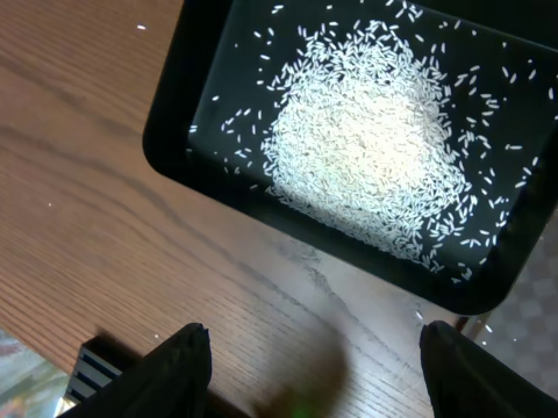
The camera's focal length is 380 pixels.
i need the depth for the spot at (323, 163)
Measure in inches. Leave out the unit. 11.0
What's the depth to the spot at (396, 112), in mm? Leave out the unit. 256
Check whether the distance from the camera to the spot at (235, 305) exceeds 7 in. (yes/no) yes
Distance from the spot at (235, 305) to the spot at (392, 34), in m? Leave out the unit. 0.245
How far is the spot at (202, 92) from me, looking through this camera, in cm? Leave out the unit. 31.1
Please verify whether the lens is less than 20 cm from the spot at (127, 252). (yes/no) no
